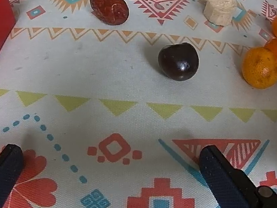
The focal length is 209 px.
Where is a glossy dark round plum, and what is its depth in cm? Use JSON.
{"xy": [178, 61], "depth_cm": 13.1}
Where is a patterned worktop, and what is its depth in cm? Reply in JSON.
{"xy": [113, 95], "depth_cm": 14.1}
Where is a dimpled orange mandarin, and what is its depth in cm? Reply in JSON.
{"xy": [260, 67], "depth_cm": 12.4}
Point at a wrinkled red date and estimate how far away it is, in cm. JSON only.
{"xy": [109, 7], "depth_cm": 16.8}
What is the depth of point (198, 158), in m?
0.114
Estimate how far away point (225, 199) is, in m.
0.075
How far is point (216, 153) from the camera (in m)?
0.096
